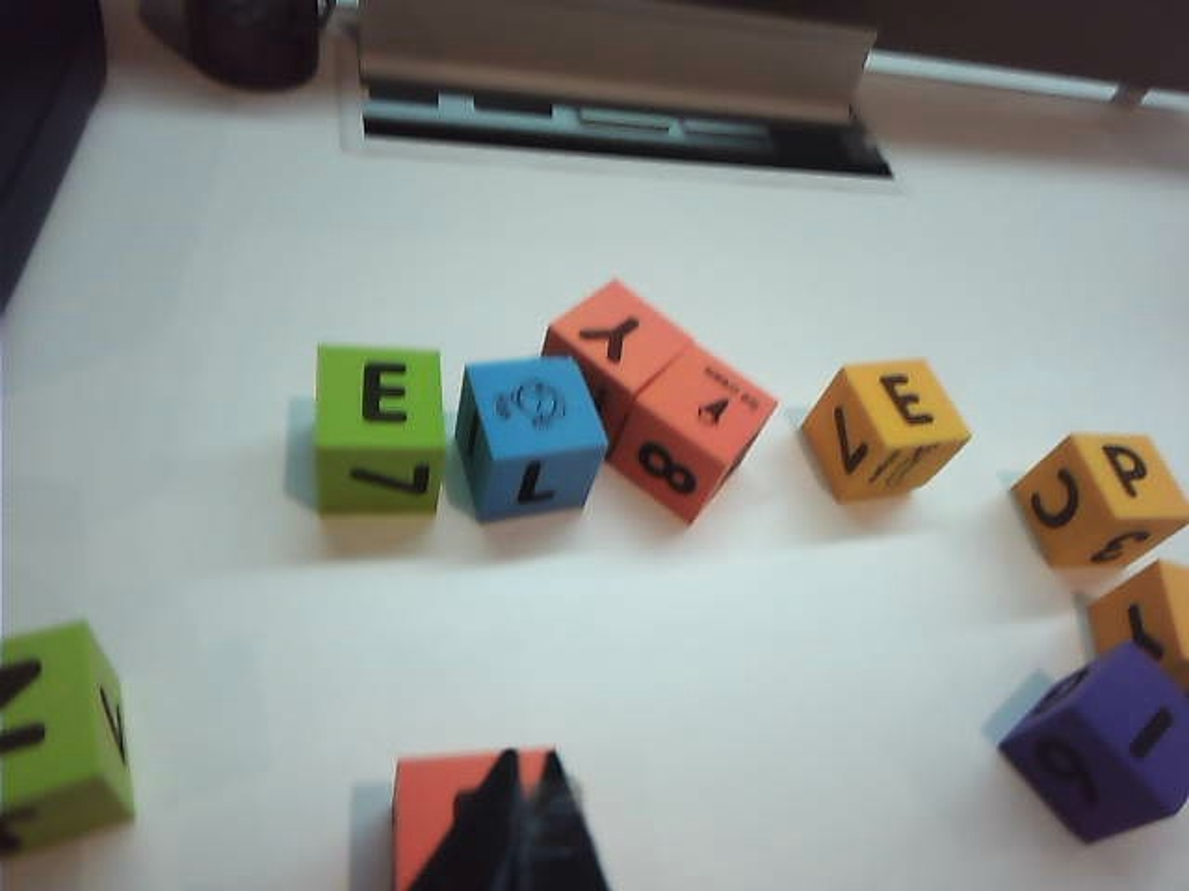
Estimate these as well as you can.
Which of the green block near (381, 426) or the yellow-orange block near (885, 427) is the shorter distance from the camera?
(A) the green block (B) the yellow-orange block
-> A
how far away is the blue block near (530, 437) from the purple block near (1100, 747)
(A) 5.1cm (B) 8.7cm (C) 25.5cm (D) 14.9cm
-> C
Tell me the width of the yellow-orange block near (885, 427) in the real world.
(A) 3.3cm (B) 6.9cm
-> B
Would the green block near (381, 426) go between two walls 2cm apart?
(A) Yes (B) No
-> B
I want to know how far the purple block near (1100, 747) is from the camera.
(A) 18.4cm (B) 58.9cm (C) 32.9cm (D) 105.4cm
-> C
